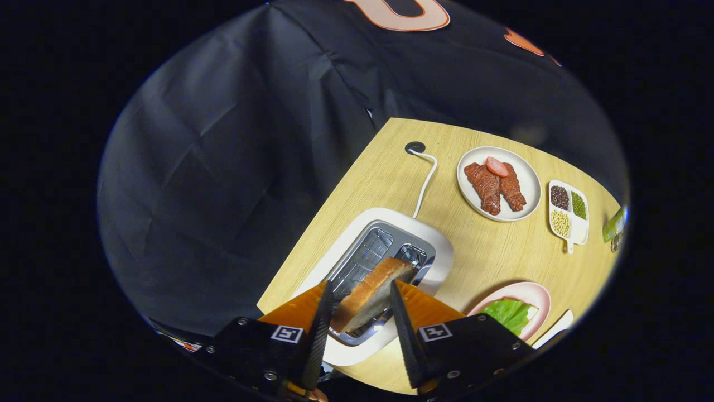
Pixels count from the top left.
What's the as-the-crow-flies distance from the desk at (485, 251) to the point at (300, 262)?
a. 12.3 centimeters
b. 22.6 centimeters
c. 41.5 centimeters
c
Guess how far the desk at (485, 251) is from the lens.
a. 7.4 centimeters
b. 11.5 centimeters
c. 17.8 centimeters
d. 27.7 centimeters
d
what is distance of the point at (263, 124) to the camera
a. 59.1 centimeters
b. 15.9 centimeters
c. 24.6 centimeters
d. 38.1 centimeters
a
